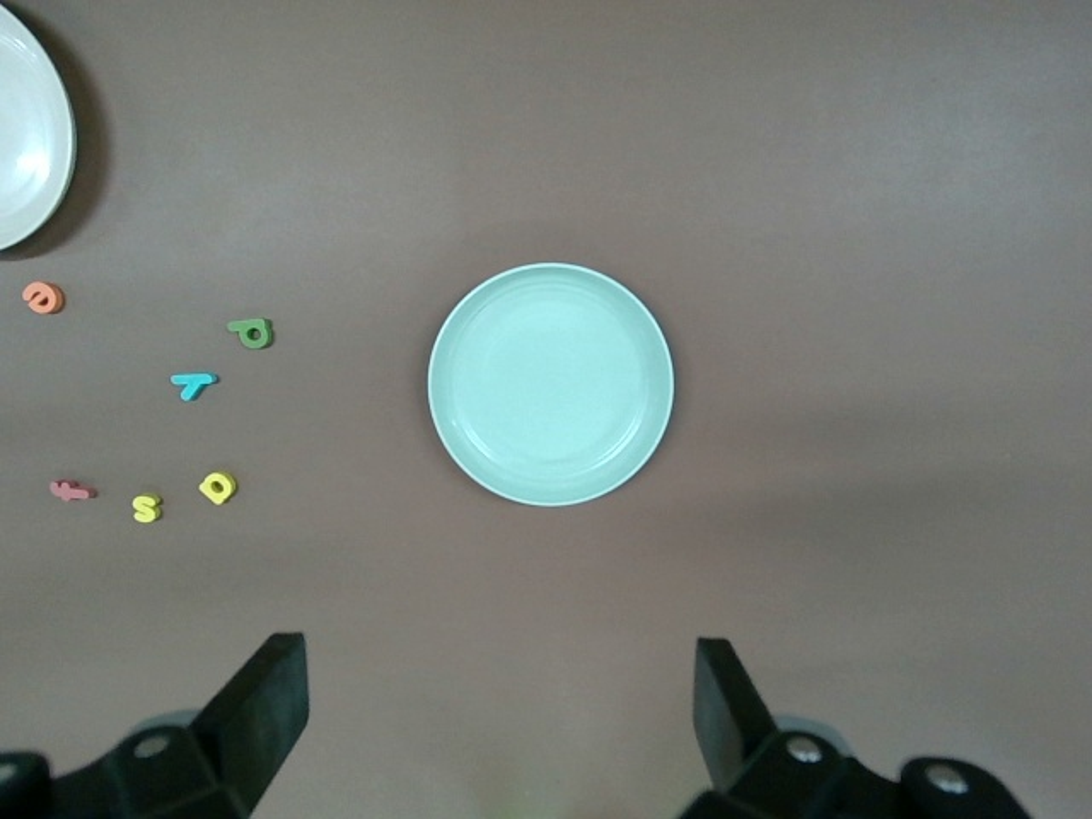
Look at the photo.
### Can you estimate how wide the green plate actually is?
roughly 0.200 meters

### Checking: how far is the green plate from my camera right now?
0.554 meters or so.

